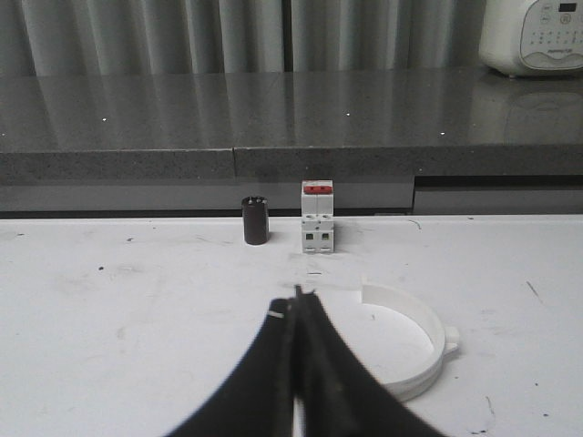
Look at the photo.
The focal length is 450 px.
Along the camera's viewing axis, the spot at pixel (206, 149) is 558 millimetres out.
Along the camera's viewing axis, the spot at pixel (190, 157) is 562 millimetres out.
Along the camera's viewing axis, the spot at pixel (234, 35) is 1115 millimetres out.
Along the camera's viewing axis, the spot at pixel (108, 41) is 1141 millimetres out.
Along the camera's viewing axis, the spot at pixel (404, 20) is 1092 millimetres out.
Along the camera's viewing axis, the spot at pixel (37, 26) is 1128 millimetres out.
